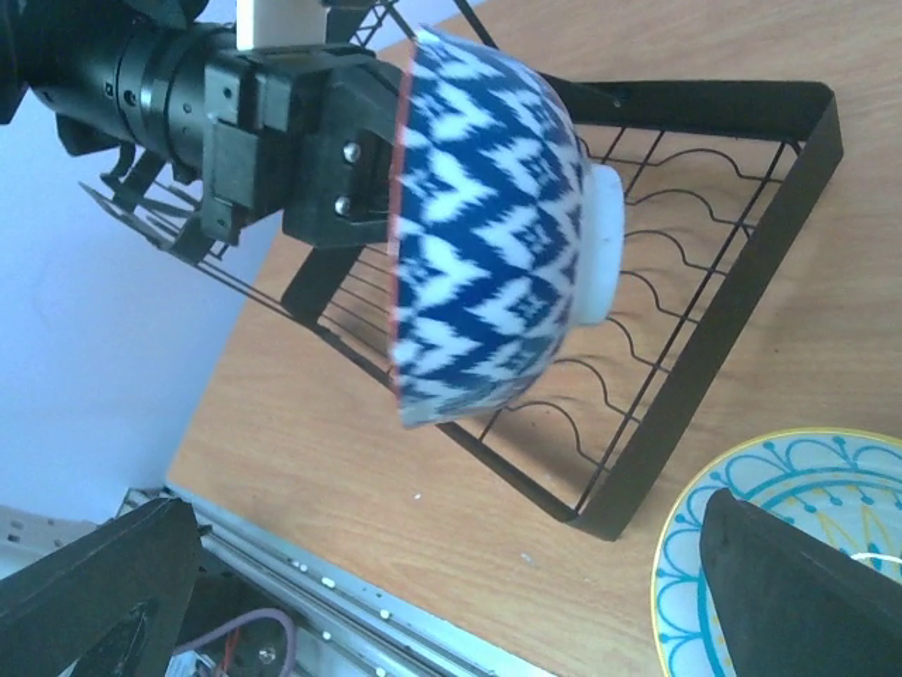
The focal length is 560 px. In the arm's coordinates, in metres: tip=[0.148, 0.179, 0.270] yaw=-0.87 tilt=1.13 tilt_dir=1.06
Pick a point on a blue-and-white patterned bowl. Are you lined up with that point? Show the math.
Blue-and-white patterned bowl: at (505, 243)
Where the gripper would land if lowered vertically: (767, 631)
Error right in the image ≈ 0.014 m, ignoring height (the point only appears left of the landing spot because of the viewpoint)
Error up in the image ≈ 0.058 m
Image right, in the arm's axes = (cos(yaw), sin(yaw)) = (cos(-0.87), sin(-0.87)) = (0.645, -0.764)
Image up, in the arm's axes = (-sin(yaw), cos(yaw)) = (0.764, 0.645)
Move = error right × image right + error up × image up = 0.014 × (0.645, -0.764) + 0.058 × (0.764, 0.645) = (0.053, 0.027) m
Goal = tip + move = (0.148, 0.179) + (0.053, 0.027) = (0.201, 0.206) m
Distance to move = √(0.053² + 0.027²) = 0.059 m
Lined up (within 0.02 m)? 0.059 ≥ 0.02, so no
